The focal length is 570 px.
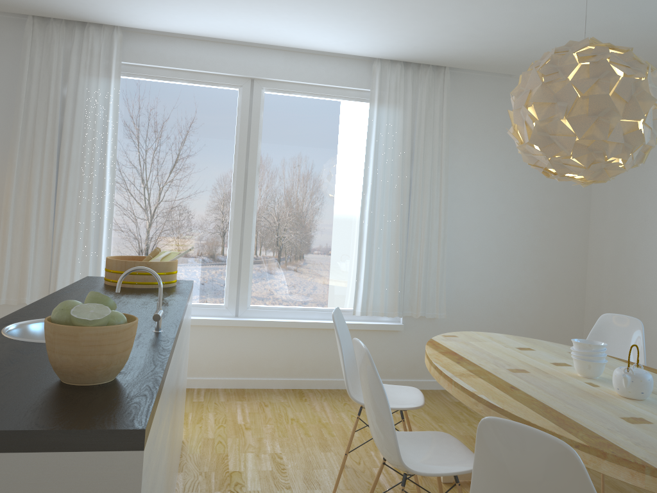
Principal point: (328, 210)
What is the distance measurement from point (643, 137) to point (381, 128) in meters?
2.55

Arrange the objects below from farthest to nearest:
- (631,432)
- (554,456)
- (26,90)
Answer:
1. (26,90)
2. (631,432)
3. (554,456)

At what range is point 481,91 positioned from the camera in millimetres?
4887

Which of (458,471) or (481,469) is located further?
(458,471)

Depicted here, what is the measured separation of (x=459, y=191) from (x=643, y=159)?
2.47 metres

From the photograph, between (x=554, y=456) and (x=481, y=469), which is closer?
(x=554, y=456)

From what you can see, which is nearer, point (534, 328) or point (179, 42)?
point (179, 42)

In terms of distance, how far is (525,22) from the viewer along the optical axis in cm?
363

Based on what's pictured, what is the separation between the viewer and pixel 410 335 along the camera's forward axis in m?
4.75

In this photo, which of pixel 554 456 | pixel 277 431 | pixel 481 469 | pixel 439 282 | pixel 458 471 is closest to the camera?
pixel 554 456

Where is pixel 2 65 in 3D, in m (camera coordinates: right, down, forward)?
(-2.38, -1.06, 4.15)

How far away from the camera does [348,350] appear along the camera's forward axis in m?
3.11

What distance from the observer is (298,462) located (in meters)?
3.18

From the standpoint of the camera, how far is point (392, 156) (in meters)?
4.65

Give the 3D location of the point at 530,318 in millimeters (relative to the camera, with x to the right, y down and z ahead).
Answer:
(1764, 939, 4965)

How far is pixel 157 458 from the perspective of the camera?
1.41 metres

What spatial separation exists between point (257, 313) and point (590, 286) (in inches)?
115

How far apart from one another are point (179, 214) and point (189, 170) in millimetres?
358

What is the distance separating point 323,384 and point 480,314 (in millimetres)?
1467

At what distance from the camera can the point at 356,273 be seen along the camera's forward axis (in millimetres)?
4619

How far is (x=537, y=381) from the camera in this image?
2.44 meters

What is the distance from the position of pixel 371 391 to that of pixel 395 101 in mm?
3009

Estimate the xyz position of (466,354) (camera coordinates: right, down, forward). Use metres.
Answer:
(0.70, 0.73, 2.88)
